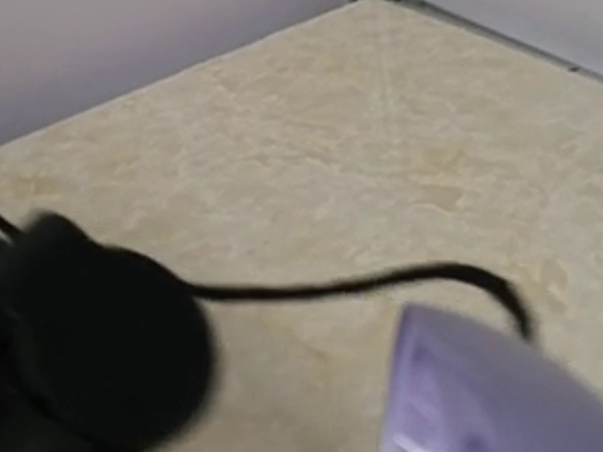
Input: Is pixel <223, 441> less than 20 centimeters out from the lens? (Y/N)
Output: N.
